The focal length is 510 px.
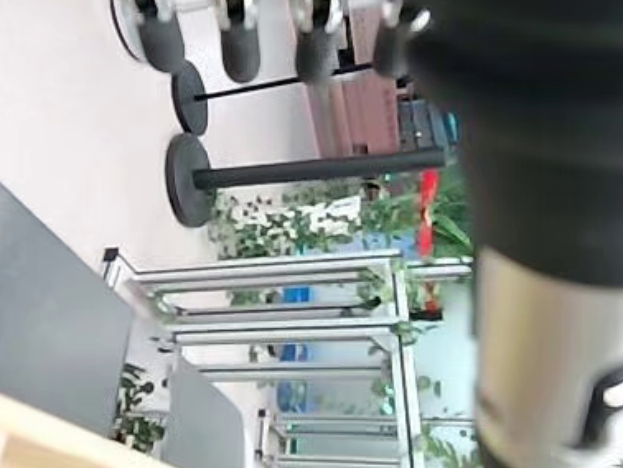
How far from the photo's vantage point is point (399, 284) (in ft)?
3.455

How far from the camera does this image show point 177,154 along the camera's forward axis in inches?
63.38

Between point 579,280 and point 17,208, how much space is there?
15.90 inches

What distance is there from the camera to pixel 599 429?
0.093 meters

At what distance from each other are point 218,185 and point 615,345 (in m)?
1.657

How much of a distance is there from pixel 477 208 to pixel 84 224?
1.230 metres

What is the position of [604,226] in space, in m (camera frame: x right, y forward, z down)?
(0.039, 0.070, -0.001)

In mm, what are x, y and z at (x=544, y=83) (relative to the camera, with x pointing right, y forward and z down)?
(28, 62, -18)

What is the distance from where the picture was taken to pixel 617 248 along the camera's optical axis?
71mm

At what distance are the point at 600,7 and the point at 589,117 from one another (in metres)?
0.012

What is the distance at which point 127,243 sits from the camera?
4.436 ft

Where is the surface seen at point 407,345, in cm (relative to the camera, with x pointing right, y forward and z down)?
(18.2, 98.3, 21.0)

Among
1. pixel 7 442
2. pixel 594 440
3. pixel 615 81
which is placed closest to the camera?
pixel 615 81

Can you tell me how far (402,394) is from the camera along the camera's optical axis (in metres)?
0.955

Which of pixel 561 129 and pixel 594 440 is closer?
pixel 561 129

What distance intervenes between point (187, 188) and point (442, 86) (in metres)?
1.636

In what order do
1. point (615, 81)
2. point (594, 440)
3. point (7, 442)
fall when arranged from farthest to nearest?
point (7, 442) → point (594, 440) → point (615, 81)

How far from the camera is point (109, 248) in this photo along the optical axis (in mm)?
1248

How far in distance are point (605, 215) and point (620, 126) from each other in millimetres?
13

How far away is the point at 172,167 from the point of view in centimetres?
158.0

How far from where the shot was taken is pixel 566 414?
0.092 metres

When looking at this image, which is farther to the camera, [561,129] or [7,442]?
[7,442]

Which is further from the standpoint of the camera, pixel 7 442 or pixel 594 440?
pixel 7 442
